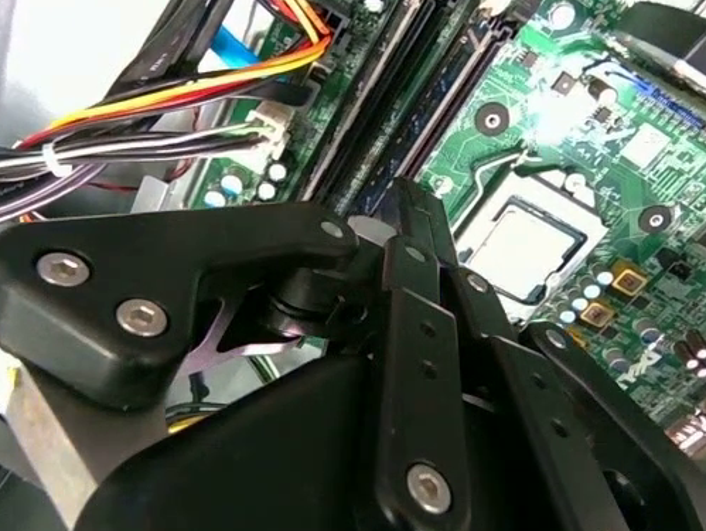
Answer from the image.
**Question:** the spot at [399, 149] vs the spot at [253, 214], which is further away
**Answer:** the spot at [399, 149]

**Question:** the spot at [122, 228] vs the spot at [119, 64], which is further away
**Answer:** the spot at [119, 64]

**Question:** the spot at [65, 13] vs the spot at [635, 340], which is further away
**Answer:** the spot at [635, 340]

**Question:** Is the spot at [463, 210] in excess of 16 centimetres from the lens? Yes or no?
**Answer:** yes

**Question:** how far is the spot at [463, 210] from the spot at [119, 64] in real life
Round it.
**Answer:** about 14 centimetres

